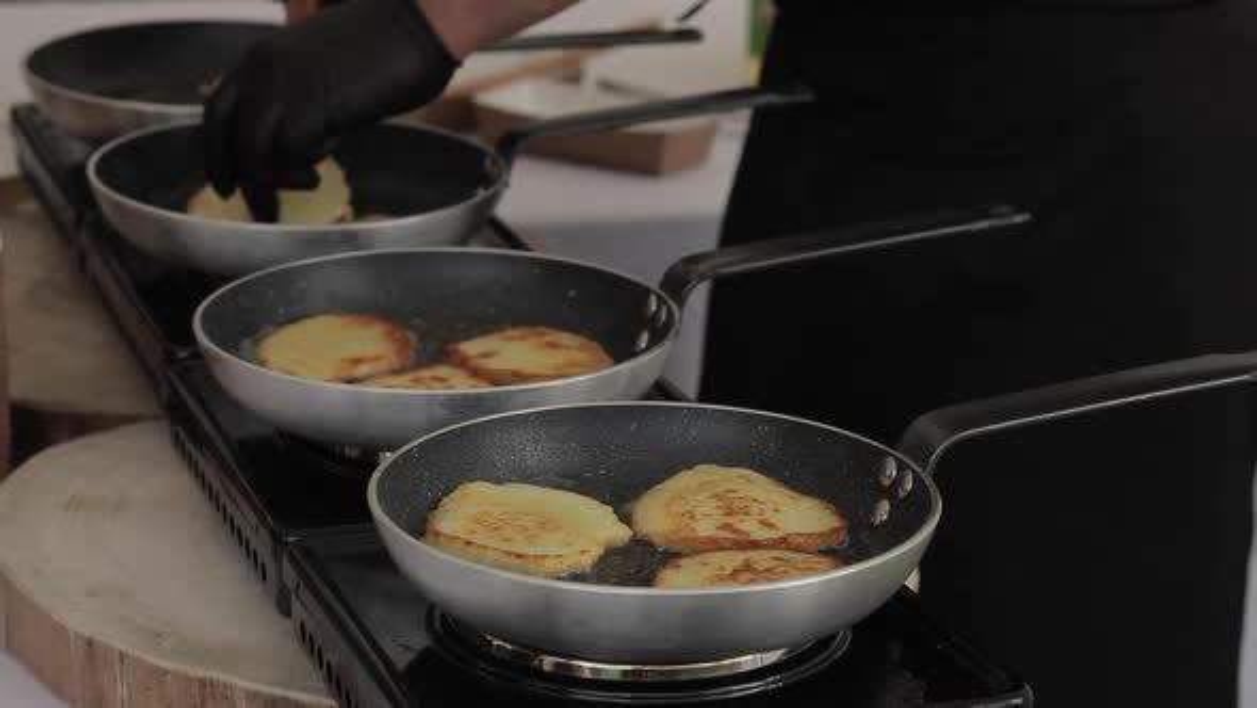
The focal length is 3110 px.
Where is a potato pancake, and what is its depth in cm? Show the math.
Location: (733, 512)
Endpoints: (633, 506), (844, 521)
Apparent size = sqrt((844 - 633)**2 + (521 - 506)**2) = 212 px
True size ~ 10.4 cm
Depth = focal length * true size / apparent size = 3110 * 10.4 / 212 = 152.6 cm
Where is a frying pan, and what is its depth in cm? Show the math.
Location: (493, 303)
Endpoints: (211, 367), (1023, 220)
Apparent size = sqrt((1023 - 211)**2 + (367 - 220)**2) = 825 px
True size ~ 48.1 cm
Depth = focal length * true size / apparent size = 3110 * 48.1 / 825 = 181.3 cm
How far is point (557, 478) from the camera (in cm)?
157.7
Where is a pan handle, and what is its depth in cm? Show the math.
Location: (829, 244)
Endpoints: (663, 278), (1025, 214)
Apparent size = sqrt((1025 - 663)**2 + (278 - 214)**2) = 368 px
True size ~ 21.0 cm
Depth = focal length * true size / apparent size = 3110 * 21.0 / 368 = 177.5 cm
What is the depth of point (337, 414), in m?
1.597
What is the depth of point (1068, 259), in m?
2.058
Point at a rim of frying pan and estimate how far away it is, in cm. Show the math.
Location: (648, 589)
Endpoints: (367, 500), (938, 512)
Apparent size = sqrt((938 - 367)**2 + (512 - 500)**2) = 571 px
True size ~ 26.5 cm
Depth = focal length * true size / apparent size = 3110 * 26.5 / 571 = 144.3 cm
